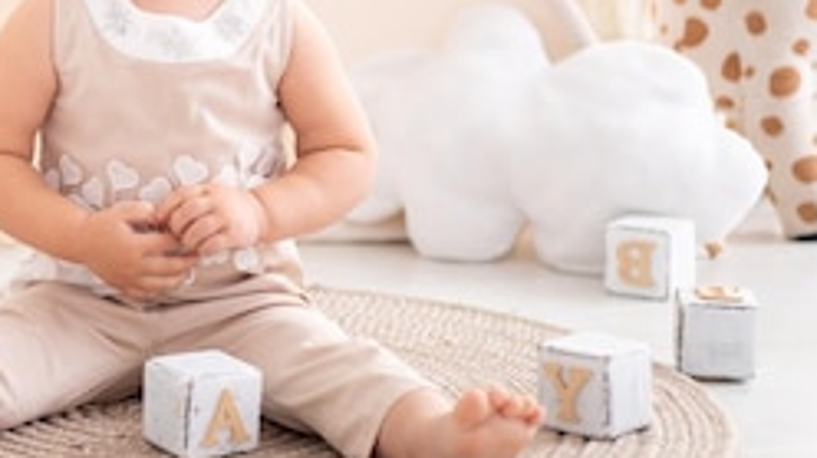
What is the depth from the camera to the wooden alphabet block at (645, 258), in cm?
215.2
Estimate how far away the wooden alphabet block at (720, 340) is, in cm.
184.7
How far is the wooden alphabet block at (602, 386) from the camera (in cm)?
167.3
